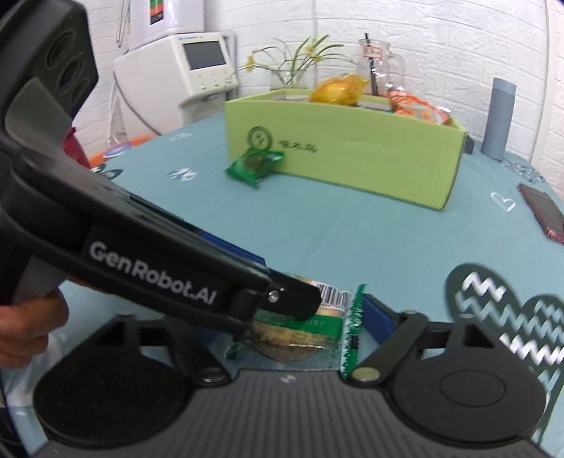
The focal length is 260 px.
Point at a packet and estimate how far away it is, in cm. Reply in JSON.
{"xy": [255, 164], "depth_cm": 28.8}
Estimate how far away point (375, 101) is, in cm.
35.2
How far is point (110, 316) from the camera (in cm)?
14.9
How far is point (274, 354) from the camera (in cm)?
12.6
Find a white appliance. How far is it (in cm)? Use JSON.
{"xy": [175, 81], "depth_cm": 62.2}
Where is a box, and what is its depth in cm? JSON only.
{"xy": [374, 150], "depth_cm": 24.8}
